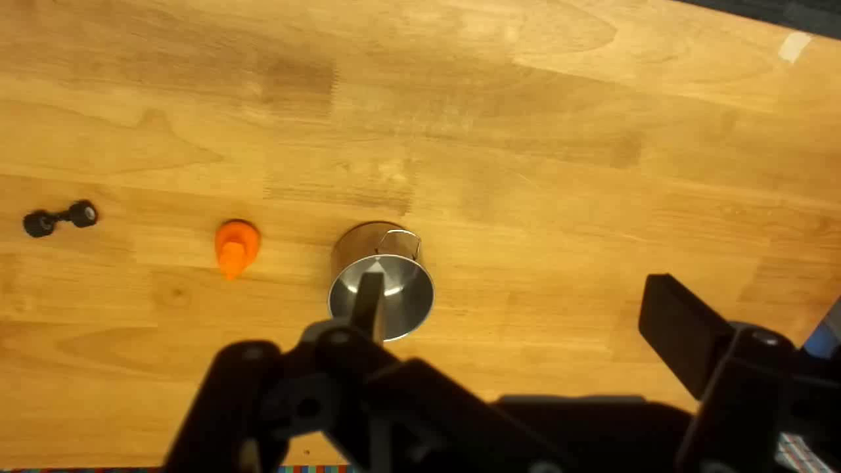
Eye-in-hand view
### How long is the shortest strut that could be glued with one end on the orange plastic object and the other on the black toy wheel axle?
about 98 mm

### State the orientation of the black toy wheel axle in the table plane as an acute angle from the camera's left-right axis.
about 9 deg

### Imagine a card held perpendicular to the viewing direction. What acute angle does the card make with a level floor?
about 31 deg

